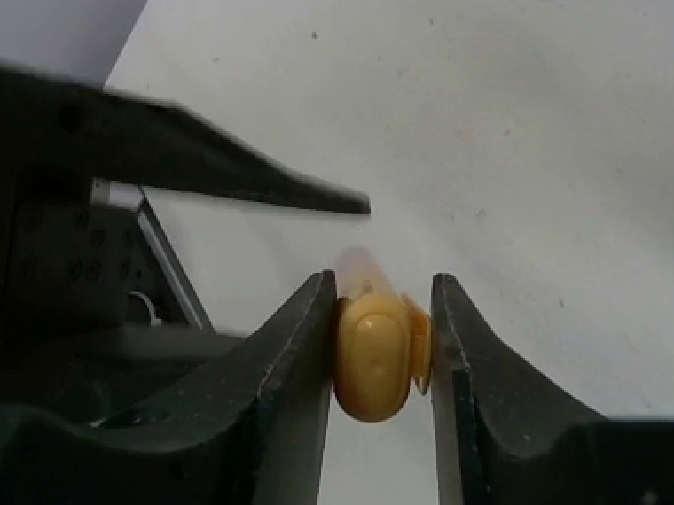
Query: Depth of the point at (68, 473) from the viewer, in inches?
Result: 1.6
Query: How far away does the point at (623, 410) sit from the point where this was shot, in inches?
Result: 11.5
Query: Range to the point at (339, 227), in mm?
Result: 437
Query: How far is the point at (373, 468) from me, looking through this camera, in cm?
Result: 39.2
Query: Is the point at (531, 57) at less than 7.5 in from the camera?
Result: no
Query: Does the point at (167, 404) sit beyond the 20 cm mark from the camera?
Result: no
